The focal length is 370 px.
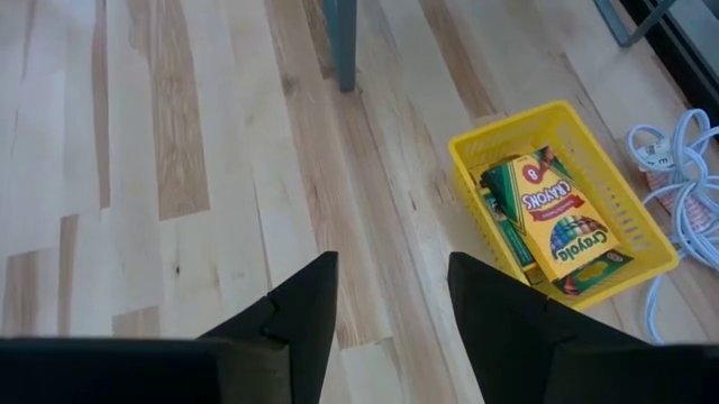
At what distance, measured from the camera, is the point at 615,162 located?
35.2 cm

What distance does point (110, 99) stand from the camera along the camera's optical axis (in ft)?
1.234

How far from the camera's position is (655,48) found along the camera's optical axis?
1.298ft

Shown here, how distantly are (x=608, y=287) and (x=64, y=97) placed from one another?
0.528m

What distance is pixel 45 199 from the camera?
337 millimetres

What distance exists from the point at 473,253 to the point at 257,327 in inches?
11.23

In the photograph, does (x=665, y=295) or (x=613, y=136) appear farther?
(x=613, y=136)

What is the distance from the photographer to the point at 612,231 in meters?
0.293

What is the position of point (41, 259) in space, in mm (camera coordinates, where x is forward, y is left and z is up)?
(317, 280, -49)

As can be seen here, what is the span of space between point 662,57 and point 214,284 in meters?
0.513

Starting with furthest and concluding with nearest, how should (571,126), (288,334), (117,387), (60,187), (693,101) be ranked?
(693,101), (60,187), (571,126), (288,334), (117,387)

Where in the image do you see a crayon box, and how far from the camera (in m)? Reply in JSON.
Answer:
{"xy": [557, 219], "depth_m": 0.285}

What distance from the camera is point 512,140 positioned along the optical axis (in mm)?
322

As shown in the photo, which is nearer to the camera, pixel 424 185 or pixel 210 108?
pixel 424 185

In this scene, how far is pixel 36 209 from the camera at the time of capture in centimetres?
33.4

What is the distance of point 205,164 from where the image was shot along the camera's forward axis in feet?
1.148

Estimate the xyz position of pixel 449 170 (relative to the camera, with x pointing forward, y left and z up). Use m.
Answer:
(0.348, -0.086, 0.033)

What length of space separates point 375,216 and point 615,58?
0.321 m
